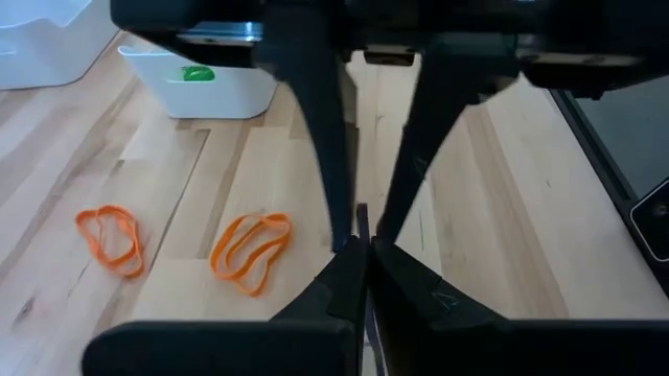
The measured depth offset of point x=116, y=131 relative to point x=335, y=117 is 26.1 cm.
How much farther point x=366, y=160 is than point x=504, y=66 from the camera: 22.2 cm.
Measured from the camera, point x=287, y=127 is 35.6 cm away.
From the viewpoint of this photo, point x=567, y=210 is 26.6 cm away.
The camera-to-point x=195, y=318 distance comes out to 23.4 cm.
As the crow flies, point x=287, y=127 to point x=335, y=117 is 24.9 cm.
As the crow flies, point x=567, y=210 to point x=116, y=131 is 45.2 cm.
